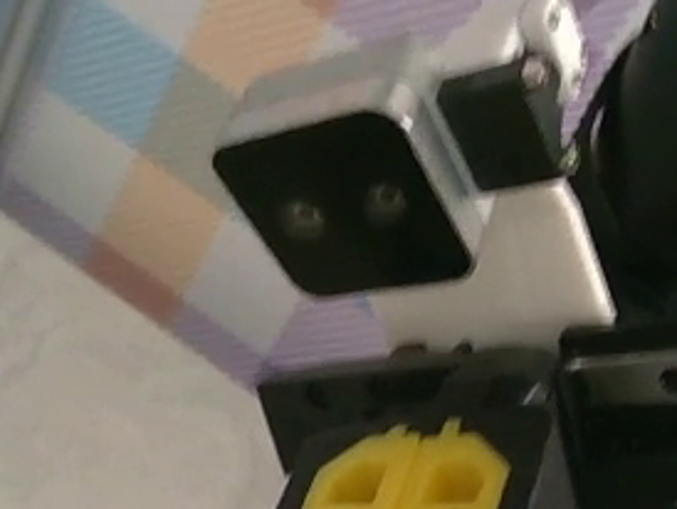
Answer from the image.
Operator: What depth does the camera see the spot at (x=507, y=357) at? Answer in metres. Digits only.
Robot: 0.187
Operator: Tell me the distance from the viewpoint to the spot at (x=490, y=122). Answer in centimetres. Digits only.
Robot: 17.0
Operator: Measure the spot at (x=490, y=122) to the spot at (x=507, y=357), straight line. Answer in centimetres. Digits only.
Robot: 4.7
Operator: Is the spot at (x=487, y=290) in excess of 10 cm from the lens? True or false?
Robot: True
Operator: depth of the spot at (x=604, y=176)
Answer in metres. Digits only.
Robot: 0.247
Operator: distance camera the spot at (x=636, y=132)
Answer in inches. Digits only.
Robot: 9.4
